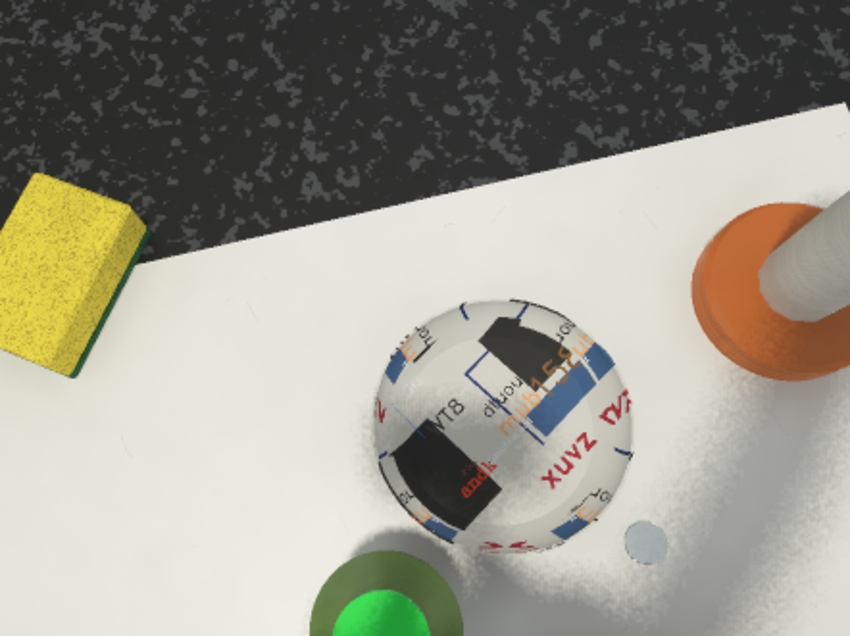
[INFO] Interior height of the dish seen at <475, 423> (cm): 1.9 centimetres
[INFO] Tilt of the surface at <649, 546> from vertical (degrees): 90 deg
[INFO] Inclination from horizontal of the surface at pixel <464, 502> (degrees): 0 deg
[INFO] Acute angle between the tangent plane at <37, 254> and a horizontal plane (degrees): 0 deg
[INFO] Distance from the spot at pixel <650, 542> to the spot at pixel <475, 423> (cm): 9.9 centimetres
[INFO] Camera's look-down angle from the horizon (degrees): 72 deg
